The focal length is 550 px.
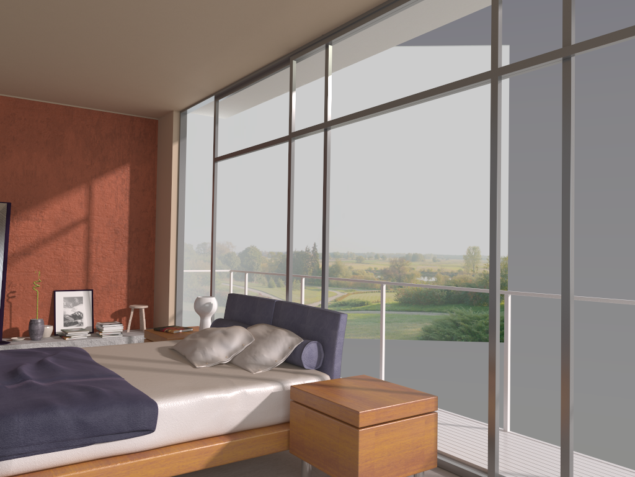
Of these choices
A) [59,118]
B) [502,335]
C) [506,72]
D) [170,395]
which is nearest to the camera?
[170,395]

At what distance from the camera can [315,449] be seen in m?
2.98

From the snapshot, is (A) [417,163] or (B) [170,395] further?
(A) [417,163]

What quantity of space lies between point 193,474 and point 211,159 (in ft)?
72.3

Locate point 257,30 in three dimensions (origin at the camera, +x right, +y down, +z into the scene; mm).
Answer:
(-493, -1710, 4534)

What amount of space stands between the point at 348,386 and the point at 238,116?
22381mm

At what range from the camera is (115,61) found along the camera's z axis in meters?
5.32

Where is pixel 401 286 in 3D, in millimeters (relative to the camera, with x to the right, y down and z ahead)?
(3612, 2066, 23637)

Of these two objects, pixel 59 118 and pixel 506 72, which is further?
pixel 59 118

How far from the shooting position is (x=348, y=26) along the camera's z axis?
4.34 m

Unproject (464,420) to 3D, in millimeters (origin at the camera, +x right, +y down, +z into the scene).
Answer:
(1126, 1392, 4205)

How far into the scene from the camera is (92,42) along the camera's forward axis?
4.85m

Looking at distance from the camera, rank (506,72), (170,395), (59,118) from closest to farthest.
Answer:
(170,395), (506,72), (59,118)

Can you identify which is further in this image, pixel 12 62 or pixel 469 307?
pixel 469 307

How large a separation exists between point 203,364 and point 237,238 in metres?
20.7

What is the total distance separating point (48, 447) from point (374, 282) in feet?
10.6

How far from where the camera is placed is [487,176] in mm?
23498

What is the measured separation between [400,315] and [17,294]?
1865cm

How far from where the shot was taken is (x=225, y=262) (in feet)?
79.5

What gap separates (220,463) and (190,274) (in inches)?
864

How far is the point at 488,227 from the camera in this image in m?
23.4

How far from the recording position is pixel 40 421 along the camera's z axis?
2504 mm

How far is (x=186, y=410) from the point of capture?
2.93 m
